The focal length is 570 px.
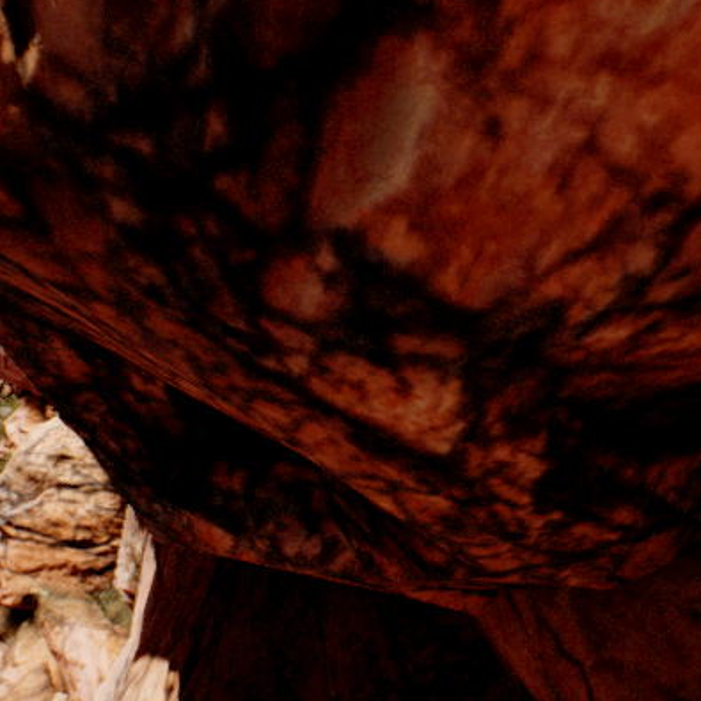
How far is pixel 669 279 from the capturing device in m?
2.61

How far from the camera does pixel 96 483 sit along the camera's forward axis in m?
35.6

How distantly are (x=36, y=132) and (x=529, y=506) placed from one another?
12.2 feet

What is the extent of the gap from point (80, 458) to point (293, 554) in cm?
3379

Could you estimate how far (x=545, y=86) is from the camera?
7.59 ft

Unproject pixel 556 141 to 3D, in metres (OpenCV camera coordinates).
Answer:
(0.87, -0.87, 2.41)

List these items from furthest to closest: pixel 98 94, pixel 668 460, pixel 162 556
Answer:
pixel 162 556
pixel 668 460
pixel 98 94

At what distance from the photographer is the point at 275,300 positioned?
10.3ft

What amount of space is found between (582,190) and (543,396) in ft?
4.43

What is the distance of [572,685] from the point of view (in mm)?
5251

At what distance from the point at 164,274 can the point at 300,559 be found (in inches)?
178

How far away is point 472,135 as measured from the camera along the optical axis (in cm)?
246

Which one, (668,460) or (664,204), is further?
(668,460)

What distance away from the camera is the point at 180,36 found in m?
2.56

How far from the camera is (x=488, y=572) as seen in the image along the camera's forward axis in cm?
472

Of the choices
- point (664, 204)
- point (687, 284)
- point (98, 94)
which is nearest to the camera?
point (664, 204)

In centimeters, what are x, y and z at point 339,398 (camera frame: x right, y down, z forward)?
(-5, 31, 356)

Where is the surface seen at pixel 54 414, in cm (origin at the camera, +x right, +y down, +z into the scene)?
(-2030, 466, 4103)

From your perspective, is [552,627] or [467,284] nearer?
[467,284]

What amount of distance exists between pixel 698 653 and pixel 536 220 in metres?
3.90

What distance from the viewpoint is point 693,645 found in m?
4.16

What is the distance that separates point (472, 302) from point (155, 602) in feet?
59.7

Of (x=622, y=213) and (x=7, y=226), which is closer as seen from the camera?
(x=622, y=213)
